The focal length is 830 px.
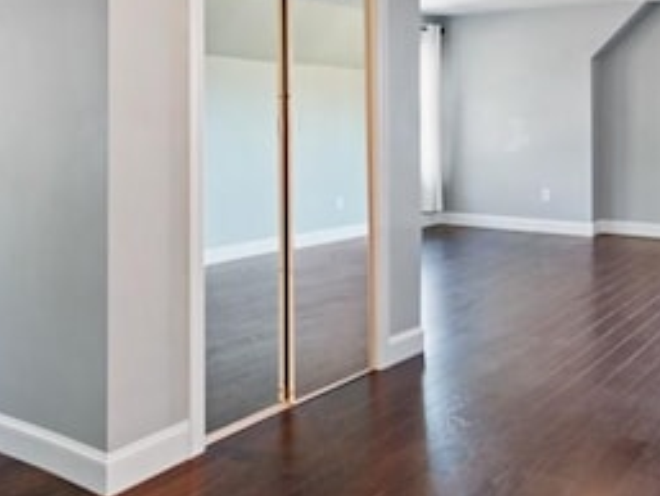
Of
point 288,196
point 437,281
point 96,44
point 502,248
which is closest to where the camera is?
point 96,44

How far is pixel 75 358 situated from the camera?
114 inches

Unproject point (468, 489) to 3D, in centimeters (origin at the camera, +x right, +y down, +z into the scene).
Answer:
(46, 79, 282)

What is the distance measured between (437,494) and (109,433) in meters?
1.10

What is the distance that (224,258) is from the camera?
340cm

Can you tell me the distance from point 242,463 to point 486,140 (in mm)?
6864

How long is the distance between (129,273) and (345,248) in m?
1.31

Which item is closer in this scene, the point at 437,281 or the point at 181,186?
the point at 181,186

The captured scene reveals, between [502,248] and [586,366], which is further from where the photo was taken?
[502,248]

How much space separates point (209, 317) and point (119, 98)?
132cm

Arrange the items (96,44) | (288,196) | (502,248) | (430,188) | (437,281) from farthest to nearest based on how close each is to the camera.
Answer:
(430,188) → (502,248) → (437,281) → (288,196) → (96,44)

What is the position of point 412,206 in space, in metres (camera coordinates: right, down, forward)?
(0.41, -0.21, 4.17)

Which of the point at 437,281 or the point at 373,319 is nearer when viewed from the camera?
the point at 373,319

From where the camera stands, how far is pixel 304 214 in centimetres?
364

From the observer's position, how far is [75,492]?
2843 mm

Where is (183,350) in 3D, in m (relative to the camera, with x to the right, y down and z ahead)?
(-0.53, 0.36, 3.05)

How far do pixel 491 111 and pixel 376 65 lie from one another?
220 inches

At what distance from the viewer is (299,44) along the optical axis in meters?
3.56

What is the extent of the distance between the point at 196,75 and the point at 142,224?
58 centimetres

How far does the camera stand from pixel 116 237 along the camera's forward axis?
9.12 feet

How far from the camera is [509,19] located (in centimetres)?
891

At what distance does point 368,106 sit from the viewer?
391 cm

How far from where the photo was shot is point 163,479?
2.93 meters
